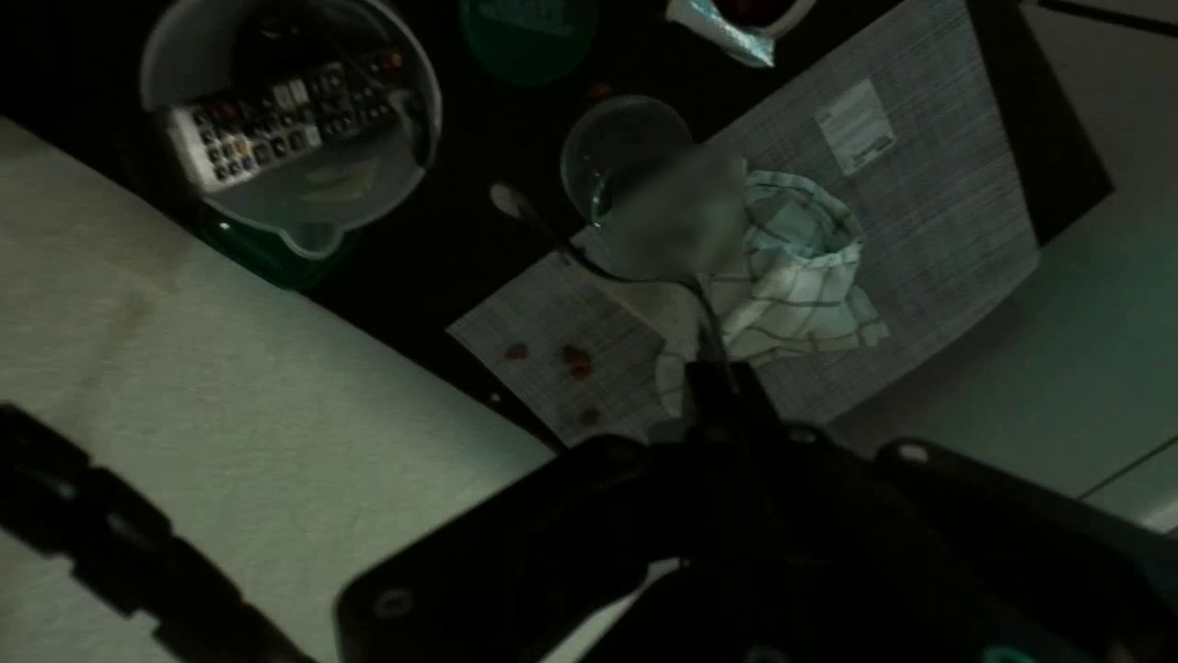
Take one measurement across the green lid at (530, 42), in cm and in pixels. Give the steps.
True size ≈ 7.8 cm
Edge pixels: (467, 42), (591, 42)
Size in the image = 591 − 467 = 124 px
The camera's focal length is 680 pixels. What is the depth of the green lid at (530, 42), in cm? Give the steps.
Distance from the camera = focal length × true size ÷ size in the image = 680 × 7.8 ÷ 124 = 42.8 cm
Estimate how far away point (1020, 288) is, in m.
0.71
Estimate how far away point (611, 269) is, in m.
0.53
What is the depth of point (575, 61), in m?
0.44
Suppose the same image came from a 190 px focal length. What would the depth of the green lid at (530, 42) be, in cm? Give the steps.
Distance from the camera = focal length × true size ÷ size in the image = 190 × 7.8 ÷ 124 = 12.0 cm
